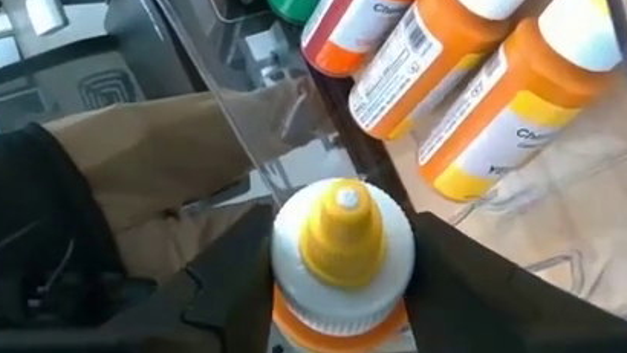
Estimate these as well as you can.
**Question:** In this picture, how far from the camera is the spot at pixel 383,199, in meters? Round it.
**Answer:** 0.10 meters.

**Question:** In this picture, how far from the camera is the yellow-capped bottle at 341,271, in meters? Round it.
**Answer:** 0.09 meters.

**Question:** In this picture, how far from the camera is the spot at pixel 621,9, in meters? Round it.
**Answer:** 0.14 meters.

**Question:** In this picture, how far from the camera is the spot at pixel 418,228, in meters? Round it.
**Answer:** 0.09 meters.

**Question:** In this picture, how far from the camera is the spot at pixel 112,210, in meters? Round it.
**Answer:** 0.73 meters.

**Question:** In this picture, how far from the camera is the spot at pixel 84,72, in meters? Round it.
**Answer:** 1.34 meters.

